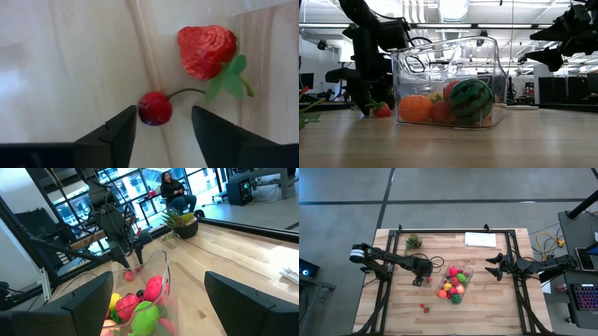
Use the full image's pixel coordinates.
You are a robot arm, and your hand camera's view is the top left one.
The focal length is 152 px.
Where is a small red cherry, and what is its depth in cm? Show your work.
Position in the image: (155, 108)
Edge pixels: (155, 91), (155, 125)
Apparent size = 125 - 91 = 34 px
Actual size ≈ 2.2 cm
Distance from the camera = focal length × actual size / apparent size = 152 × 2.2 / 34 = 9.8 cm
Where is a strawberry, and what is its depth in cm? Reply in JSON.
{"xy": [206, 50], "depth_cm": 7.5}
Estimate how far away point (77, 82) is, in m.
0.110
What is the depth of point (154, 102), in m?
0.093
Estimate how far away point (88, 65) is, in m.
0.108
